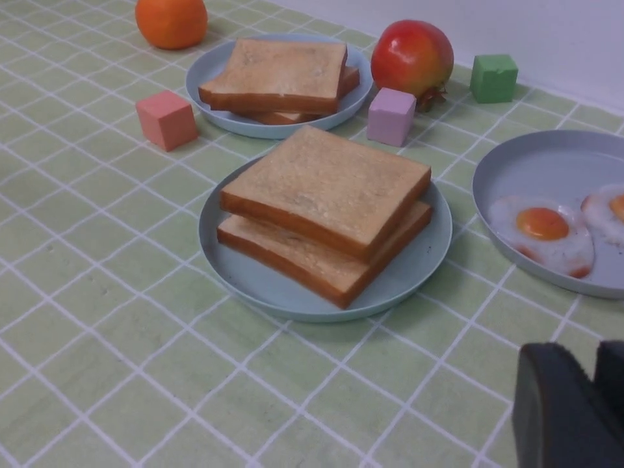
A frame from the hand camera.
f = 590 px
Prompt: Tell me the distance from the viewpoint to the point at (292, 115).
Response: Roughly 54.1 cm.

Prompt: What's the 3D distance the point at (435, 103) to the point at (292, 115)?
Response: Roughly 14.8 cm.

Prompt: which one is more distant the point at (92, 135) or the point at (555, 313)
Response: The point at (92, 135).

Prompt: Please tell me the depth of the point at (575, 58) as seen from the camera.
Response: Roughly 57.0 cm.

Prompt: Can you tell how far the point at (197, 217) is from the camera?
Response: Roughly 47.1 cm.

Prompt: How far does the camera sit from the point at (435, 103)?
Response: Roughly 58.3 cm.

